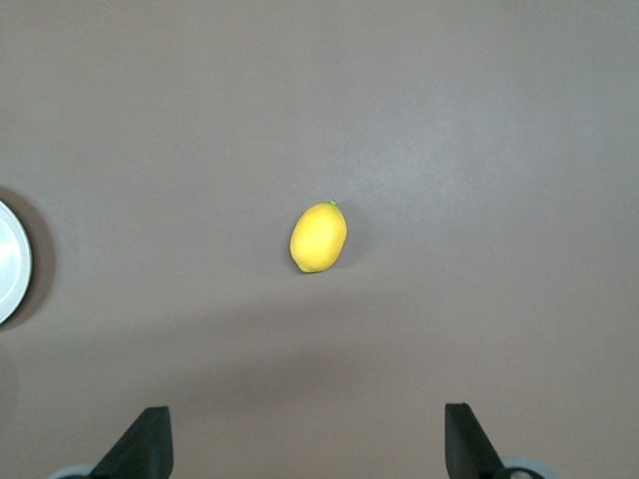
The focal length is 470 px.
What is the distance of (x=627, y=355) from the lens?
1.893ft

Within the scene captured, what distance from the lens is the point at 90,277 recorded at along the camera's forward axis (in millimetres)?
622

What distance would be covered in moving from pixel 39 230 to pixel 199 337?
0.833 feet

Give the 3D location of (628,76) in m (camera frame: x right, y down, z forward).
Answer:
(0.389, -0.205, 0.565)

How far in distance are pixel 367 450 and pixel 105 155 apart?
0.515 m

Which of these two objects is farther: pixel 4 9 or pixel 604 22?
pixel 4 9

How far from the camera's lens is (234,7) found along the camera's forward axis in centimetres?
59.7

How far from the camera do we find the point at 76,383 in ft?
2.064

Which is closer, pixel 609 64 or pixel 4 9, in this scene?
pixel 609 64

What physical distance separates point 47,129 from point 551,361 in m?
0.721

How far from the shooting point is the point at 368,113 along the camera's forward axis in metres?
0.590

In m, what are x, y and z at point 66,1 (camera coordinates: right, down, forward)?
(-0.326, -0.307, 0.612)

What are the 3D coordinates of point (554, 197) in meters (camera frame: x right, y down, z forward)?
(0.298, -0.053, 0.577)

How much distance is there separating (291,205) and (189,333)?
8.49 inches

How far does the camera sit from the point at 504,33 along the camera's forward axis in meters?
0.574

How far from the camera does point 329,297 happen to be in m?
0.602

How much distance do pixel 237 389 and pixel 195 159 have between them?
30.4 cm

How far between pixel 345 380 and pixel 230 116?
37.3cm

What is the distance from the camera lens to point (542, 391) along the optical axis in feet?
1.923

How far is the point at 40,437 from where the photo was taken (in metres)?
0.635
